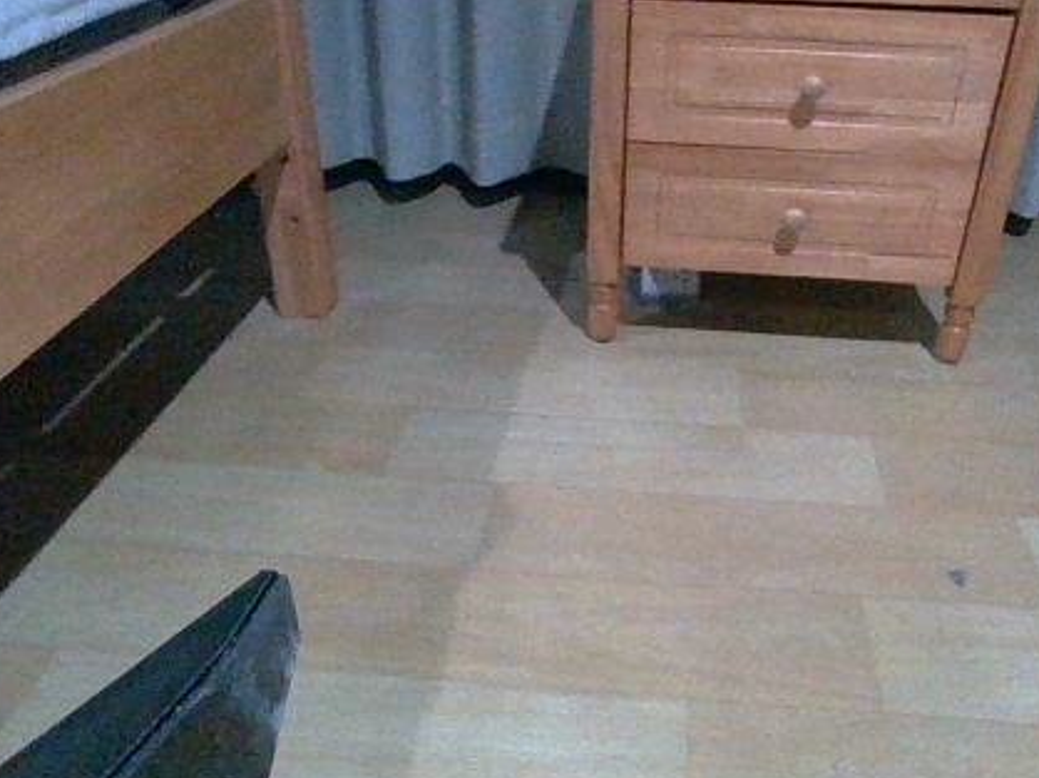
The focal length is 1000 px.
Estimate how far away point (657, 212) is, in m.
1.073
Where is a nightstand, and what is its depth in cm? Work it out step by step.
Location: (821, 41)
Opposite edges: (592, 94), (1029, 122)
Span in pixels = √((1029 - 592)² + (122 - 94)²) = 438 px
Real span ≈ 43.8 cm
Distance = focal length × real span / span in pixels = 1000 × 43.8 / 438 = 100.0 cm
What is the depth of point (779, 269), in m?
1.098
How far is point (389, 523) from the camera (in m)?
0.888
